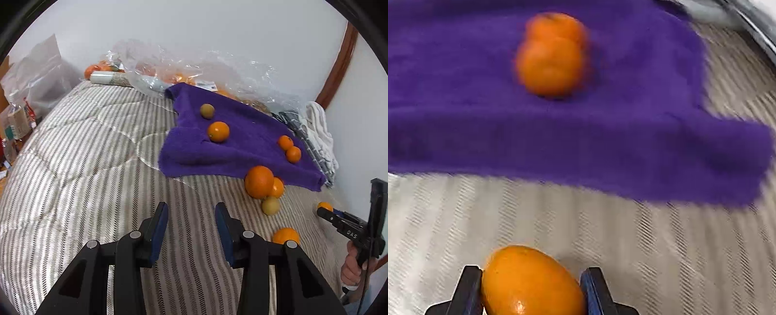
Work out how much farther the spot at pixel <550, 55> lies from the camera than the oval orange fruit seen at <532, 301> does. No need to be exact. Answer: 4in
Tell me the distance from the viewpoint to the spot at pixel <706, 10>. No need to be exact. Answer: 12in
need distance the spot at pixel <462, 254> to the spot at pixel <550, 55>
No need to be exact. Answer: 5in
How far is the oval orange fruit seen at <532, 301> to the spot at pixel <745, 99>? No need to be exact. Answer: 9in
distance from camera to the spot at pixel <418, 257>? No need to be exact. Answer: 5in
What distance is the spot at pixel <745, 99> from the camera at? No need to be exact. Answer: 9in
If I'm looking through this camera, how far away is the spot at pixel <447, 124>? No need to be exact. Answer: 6in
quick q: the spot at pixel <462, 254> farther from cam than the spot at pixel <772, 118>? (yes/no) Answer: no
